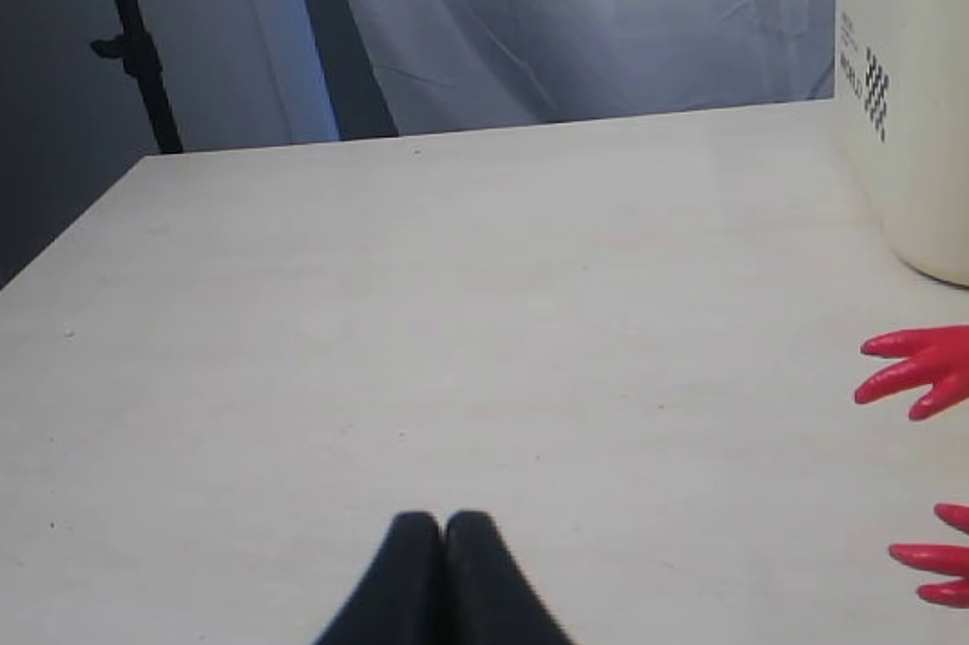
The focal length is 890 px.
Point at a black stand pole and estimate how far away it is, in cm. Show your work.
Position in the image: (134, 46)
Edges: (105, 59), (153, 43)
Apparent size = √((153 − 105)² + (59 − 43)²) = 51 px
Physical size ≈ 4.5 cm
Depth = focal length × physical size / apparent size = 890 × 4.5 / 51 = 78.5 cm
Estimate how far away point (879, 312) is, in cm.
42.0
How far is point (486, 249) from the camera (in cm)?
53.3
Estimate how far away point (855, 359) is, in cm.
39.5
